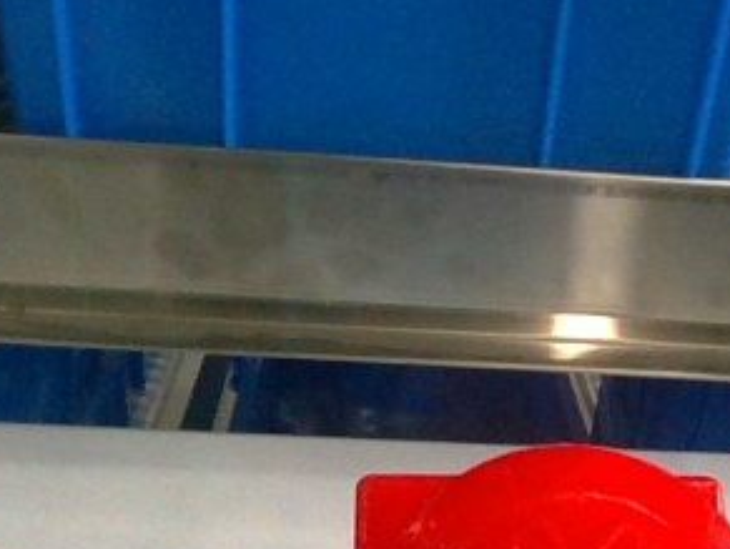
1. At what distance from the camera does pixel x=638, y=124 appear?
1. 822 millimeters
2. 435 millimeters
2.
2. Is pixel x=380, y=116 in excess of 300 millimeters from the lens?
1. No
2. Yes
2.
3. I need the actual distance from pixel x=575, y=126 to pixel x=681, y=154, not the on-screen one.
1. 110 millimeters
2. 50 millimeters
2.
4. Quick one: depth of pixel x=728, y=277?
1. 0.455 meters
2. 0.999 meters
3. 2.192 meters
1.
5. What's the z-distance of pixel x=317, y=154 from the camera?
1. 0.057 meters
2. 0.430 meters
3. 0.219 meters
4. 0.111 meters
2.
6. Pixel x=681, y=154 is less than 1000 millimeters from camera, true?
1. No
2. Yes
2.
